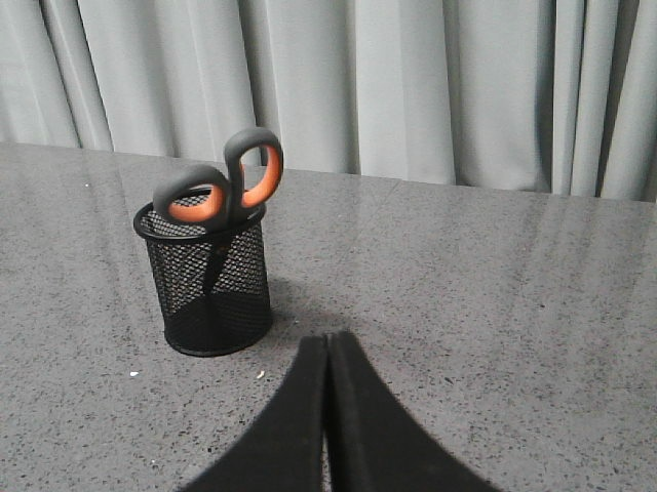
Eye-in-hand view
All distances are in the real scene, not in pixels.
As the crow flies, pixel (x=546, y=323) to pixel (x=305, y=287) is 19.4 cm.
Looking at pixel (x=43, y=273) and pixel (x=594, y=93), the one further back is pixel (x=594, y=93).
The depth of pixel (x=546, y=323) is 37.9 cm.
